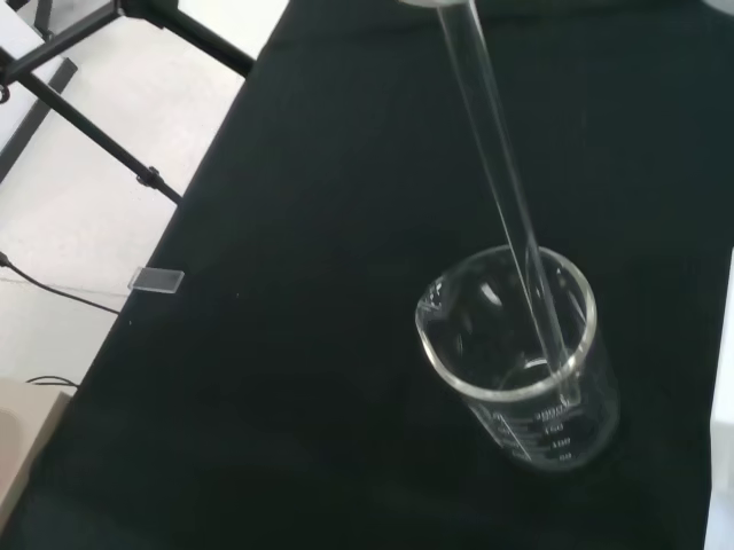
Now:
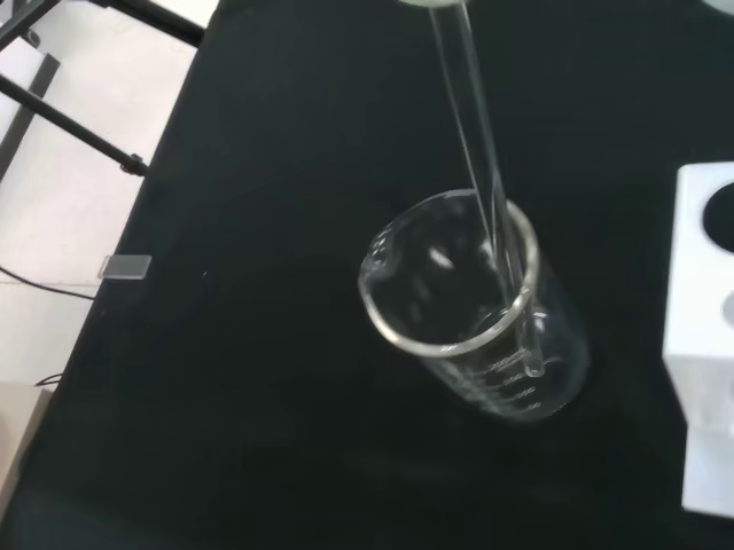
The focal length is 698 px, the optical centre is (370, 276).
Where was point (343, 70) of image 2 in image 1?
[389, 114]
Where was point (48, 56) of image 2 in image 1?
[67, 61]
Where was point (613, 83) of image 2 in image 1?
[653, 156]
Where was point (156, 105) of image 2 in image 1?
[171, 120]
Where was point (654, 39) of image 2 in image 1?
[695, 119]
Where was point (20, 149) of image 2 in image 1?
[29, 147]
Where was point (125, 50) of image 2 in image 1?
[146, 63]
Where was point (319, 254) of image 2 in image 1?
[353, 288]
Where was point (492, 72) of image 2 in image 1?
[536, 133]
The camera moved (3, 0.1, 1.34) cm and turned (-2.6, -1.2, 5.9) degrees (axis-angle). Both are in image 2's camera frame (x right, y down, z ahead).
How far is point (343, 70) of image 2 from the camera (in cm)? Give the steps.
Same point in image 1: (389, 114)
Lens distortion: small
With the camera's turn undone = (389, 114) rotated by (2.6, 1.2, -5.9) degrees = (385, 78)
Disparity in x = 385 − 343 = 42 px
Pixels from centre = 385 − 370 = 15 px
Depth = (focal length × move right − pixels from centre × move ahead) ÷ disparity = (698 × 3 − 15 × 1.34) ÷ 42 = (2094 − 20.1) ÷ 42 = 2073.9 ÷ 42 = 49.4 cm
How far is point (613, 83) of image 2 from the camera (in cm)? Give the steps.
Same point in image 1: (653, 156)
Lens distortion: small
With the camera's turn undone = (653, 156) rotated by (2.6, 1.2, -5.9) degrees = (657, 92)
Disparity in x = 657 − 613 = 44 px
Pixels from centre = 657 − 370 = 287 px
Depth = (focal length × move right − pixels from centre × move ahead) ÷ disparity = (698 × 3 − 287 × 1.34) ÷ 44 = (2094 − 384.58) ÷ 44 = 1709.42 ÷ 44 = 38.9 cm
